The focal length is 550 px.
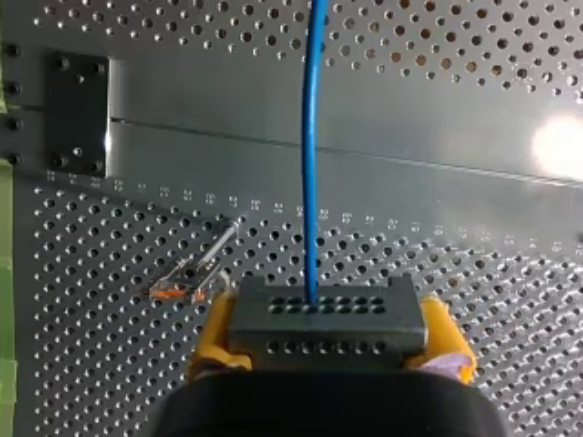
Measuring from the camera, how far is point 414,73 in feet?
1.44

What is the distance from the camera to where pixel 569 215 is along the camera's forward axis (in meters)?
0.45

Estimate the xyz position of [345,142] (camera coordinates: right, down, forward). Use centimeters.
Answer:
(4.5, -6.3, 45.7)

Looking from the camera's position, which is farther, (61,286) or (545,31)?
(61,286)

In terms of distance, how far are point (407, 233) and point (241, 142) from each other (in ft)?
0.53

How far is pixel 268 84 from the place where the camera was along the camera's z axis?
0.45 m

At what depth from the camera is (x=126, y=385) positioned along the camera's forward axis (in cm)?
53.2

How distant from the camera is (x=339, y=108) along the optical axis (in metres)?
0.45

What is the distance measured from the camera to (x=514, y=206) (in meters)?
0.45

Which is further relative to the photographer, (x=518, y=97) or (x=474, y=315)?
(x=474, y=315)

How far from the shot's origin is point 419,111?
17.49 inches

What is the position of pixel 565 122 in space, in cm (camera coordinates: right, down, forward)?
(22.0, -7.7, 43.4)

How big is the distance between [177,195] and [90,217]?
0.08m

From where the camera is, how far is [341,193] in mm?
467

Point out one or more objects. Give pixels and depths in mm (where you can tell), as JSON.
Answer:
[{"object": "connector", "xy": [327, 308]}, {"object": "blue cable", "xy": [312, 137]}, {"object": "perforated table", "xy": [496, 301], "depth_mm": 474}]

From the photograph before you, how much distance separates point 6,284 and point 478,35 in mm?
465

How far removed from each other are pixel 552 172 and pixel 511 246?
0.230 feet

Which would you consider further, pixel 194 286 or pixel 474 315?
pixel 474 315
